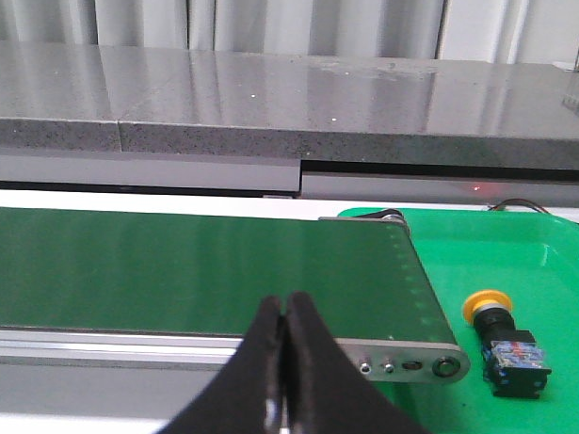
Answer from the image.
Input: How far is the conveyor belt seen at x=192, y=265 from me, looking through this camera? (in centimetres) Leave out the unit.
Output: 33.6
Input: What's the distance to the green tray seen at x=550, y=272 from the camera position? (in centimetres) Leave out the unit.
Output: 47.6
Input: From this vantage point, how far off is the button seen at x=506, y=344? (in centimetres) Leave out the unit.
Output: 33.3
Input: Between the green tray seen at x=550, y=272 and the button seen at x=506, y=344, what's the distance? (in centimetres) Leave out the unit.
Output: 18.3
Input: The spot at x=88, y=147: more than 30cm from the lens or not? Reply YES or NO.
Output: YES
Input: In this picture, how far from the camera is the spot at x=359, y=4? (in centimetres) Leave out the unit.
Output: 105.7
